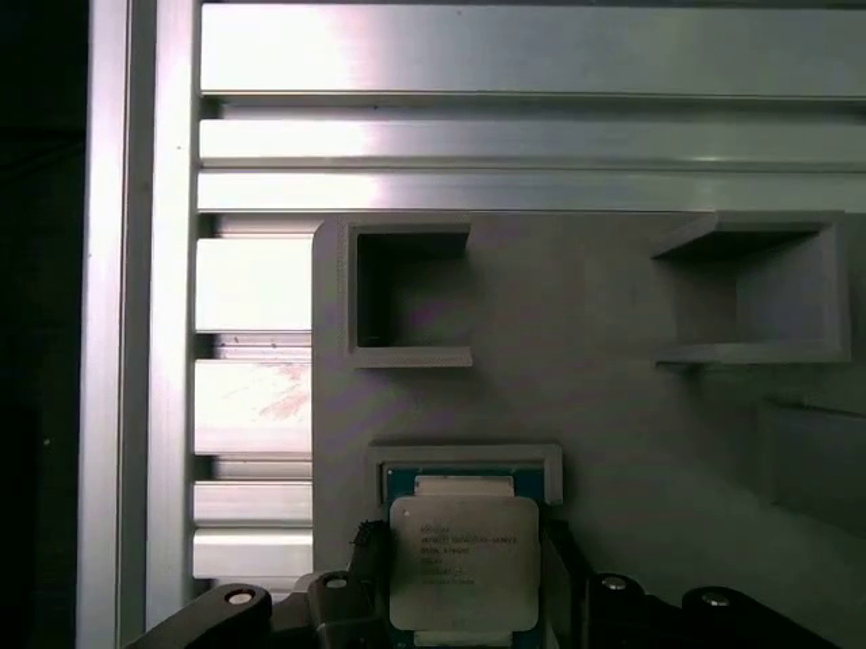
Determine whether the grey holder block at pixel column 759, row 277 is narrower than 3 centimetres. (yes/no)
no
What distance separates the grey holder block at pixel column 759, row 277 from the camera?
It's 15.5 centimetres away.
